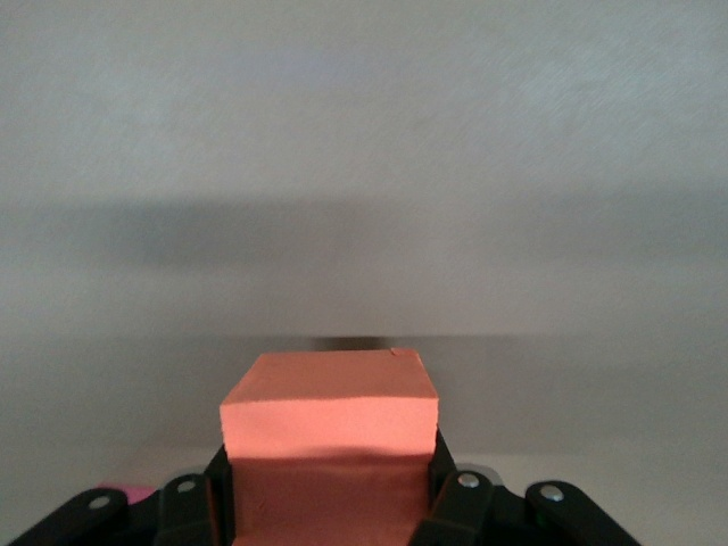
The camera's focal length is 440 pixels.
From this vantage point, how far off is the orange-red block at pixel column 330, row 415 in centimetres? 11.9 centimetres
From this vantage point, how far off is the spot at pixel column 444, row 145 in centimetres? 18.1 centimetres
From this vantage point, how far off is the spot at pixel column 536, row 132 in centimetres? 17.8 centimetres
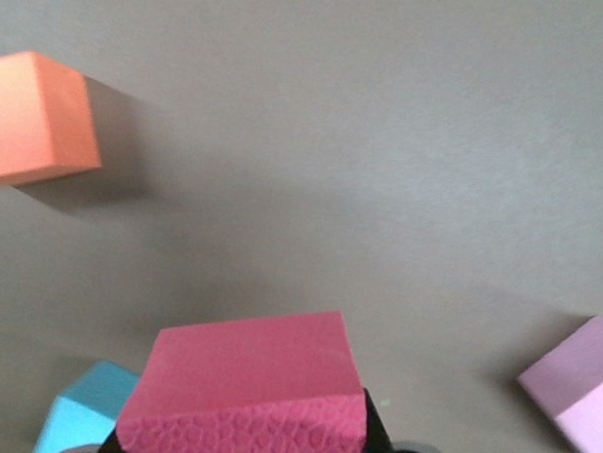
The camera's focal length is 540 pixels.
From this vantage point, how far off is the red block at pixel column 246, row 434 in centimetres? 12.3 centimetres
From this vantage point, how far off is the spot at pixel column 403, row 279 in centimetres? 32.2 centimetres
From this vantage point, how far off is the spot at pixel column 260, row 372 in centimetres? 14.0 centimetres
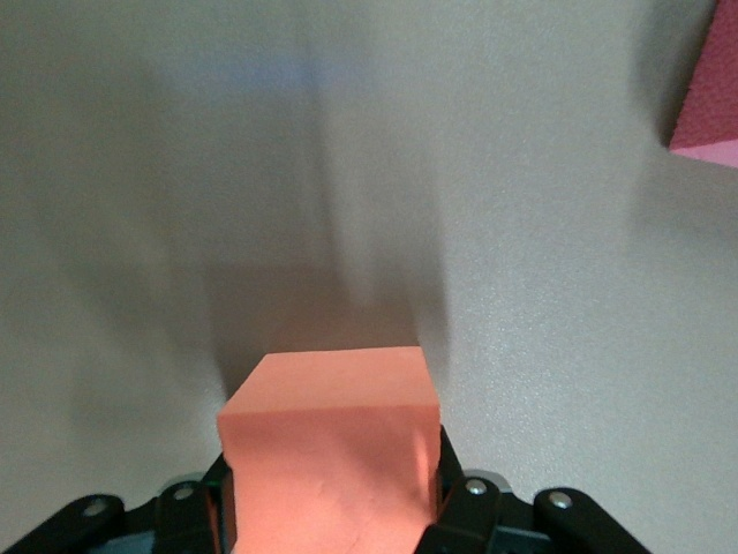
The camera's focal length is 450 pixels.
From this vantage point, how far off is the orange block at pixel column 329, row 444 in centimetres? 12.2 centimetres
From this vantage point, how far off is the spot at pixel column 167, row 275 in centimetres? 17.4 centimetres
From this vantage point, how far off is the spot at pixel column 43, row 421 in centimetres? 18.6 centimetres
